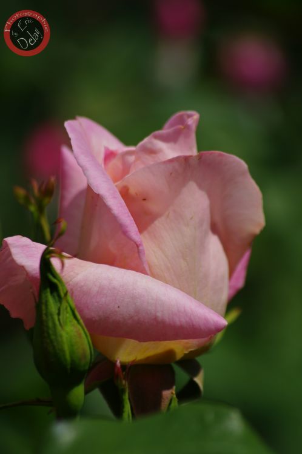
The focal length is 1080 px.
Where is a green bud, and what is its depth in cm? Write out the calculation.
Position in the image: (60, 341)
Opposite edges: (46, 247), (71, 416)
Apparent size = sqrt((71 - 46)**2 + (416 - 247)**2) = 171 px
Real size ~ 4.1 cm
Distance = focal length * real size / apparent size = 1080 * 4.1 / 171 = 25.9 cm
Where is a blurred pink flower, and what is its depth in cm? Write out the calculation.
Position in the image: (253, 62)
Opposite edges: (219, 50), (285, 74)
Apparent size = sqrt((285 - 219)**2 + (74 - 50)**2) = 70 px
Real size ~ 5.9 cm
Distance = focal length * real size / apparent size = 1080 * 5.9 / 70 = 91.0 cm
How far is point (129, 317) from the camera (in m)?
0.261
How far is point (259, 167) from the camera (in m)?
0.688
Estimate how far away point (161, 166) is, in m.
0.280
